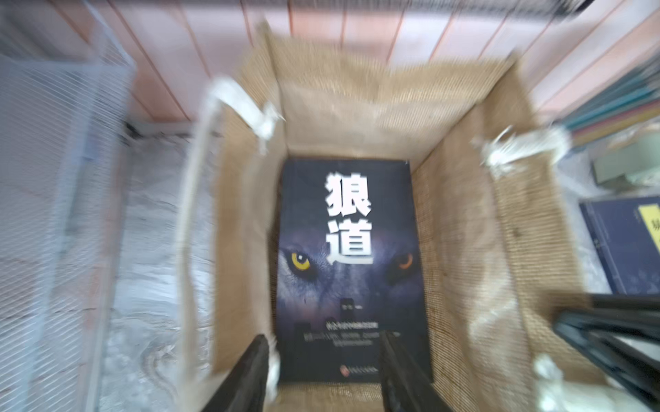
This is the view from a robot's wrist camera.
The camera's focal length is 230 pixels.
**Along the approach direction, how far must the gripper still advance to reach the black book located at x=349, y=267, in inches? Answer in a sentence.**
In the gripper's forward direction, the gap from the tips to the black book located at x=349, y=267 measures 5.0 inches.

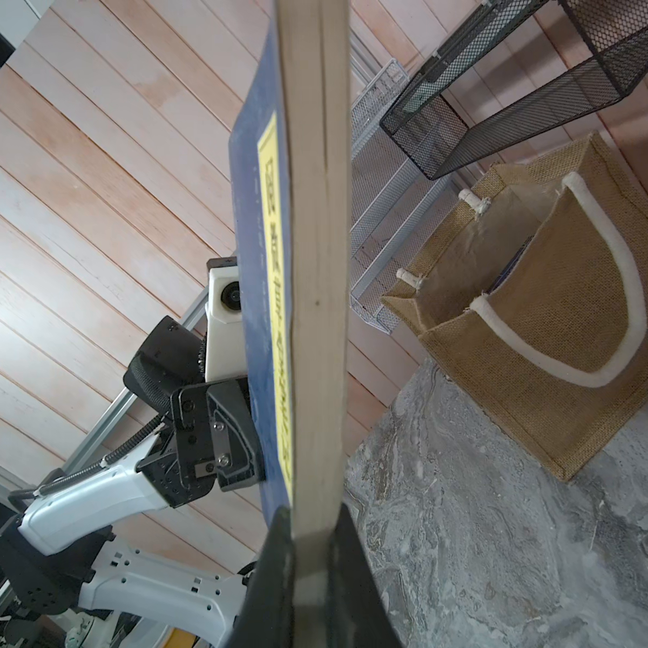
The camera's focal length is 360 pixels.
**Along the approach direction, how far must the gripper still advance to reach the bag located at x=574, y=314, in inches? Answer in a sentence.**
In the gripper's forward direction, the gap from the tips to the bag located at x=574, y=314 measures 11.0 inches.

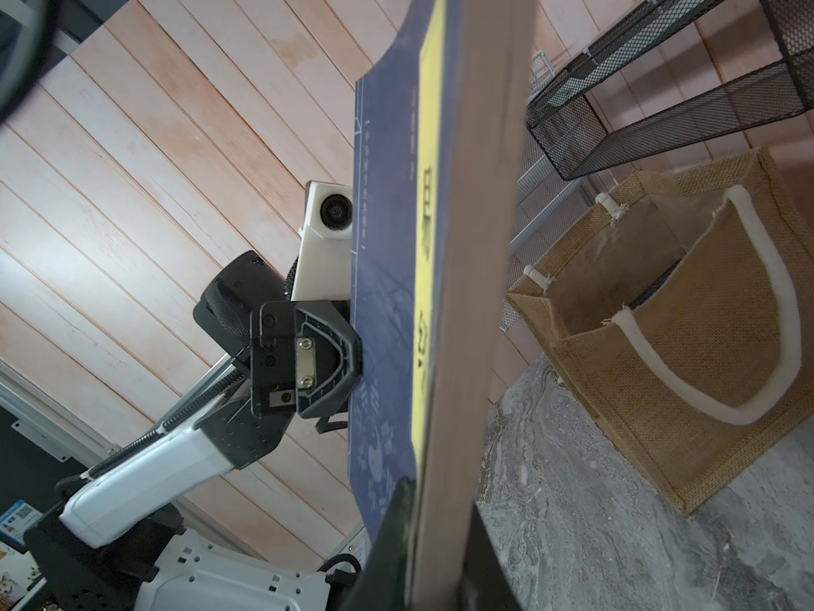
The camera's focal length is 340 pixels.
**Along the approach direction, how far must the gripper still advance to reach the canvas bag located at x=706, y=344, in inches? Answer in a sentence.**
In the gripper's forward direction, the gap from the tips to the canvas bag located at x=706, y=344 measures 8.5 inches.

